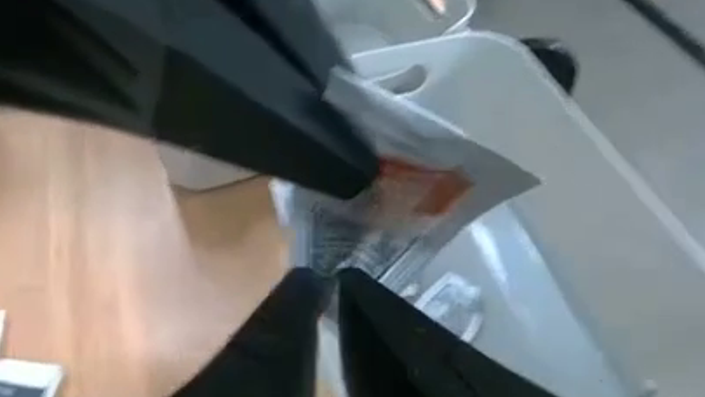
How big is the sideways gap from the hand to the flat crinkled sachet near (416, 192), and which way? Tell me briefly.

From here, 1.3 cm to the right.

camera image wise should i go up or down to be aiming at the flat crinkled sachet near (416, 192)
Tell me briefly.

Looks like up.

